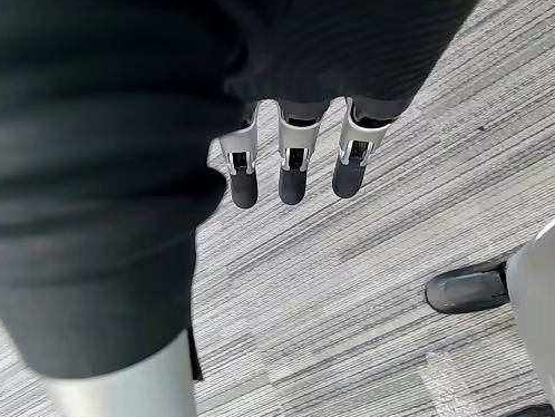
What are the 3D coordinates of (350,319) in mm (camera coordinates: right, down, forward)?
(127, 193, 580)

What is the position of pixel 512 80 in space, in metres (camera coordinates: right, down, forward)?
(0.369, -0.200, 0.549)

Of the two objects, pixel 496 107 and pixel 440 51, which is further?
pixel 496 107

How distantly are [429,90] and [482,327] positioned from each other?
1.284 feet

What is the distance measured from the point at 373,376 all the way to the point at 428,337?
0.110 meters

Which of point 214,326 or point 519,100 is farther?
point 214,326

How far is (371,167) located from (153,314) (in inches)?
23.16

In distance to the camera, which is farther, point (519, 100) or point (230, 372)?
point (230, 372)

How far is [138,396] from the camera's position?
5.9cm

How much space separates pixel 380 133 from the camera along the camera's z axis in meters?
0.144

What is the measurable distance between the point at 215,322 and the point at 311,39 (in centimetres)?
68.0

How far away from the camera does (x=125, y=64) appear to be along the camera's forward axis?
0.045 metres

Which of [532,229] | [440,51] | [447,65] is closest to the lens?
[440,51]

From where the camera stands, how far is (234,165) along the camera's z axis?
160 millimetres

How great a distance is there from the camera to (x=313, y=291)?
61.2cm

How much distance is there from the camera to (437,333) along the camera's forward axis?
1.729 ft

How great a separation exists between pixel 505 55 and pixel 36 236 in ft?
2.281

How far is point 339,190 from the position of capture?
0.645ft

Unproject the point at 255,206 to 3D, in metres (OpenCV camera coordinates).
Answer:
(-0.044, -0.002, 0.693)

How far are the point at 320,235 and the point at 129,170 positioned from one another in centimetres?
58.9

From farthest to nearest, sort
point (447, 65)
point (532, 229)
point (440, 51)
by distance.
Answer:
point (447, 65) → point (532, 229) → point (440, 51)

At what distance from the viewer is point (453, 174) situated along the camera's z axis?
0.559 meters

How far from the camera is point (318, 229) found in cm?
63.1
